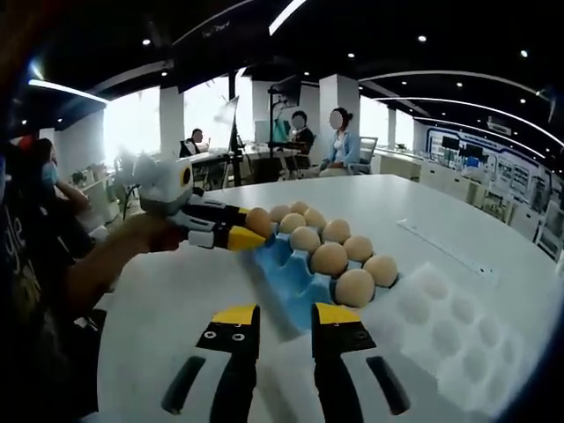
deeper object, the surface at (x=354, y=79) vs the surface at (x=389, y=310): the surface at (x=354, y=79)
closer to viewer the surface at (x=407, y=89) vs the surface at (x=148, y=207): the surface at (x=148, y=207)
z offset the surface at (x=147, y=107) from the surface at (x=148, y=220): 9.0 ft
